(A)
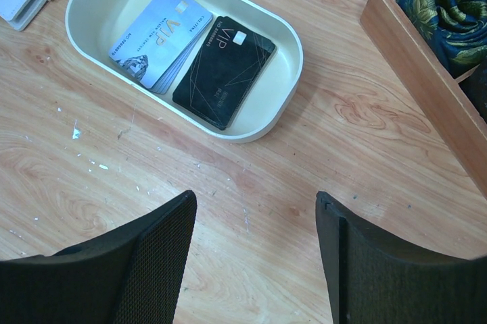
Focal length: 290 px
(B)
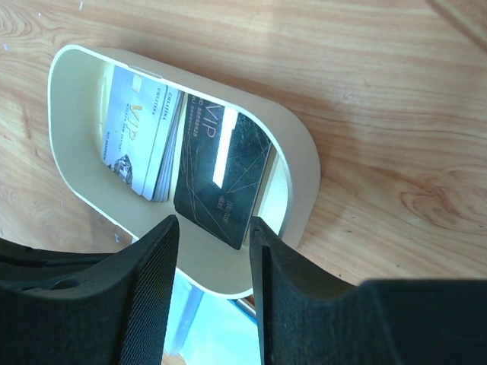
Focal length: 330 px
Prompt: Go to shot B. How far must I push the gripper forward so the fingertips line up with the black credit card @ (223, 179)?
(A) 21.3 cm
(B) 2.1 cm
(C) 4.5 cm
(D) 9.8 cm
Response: C

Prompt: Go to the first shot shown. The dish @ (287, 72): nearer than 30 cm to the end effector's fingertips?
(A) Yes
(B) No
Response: A

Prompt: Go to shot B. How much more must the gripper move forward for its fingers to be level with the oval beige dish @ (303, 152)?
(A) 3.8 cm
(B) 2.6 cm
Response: B

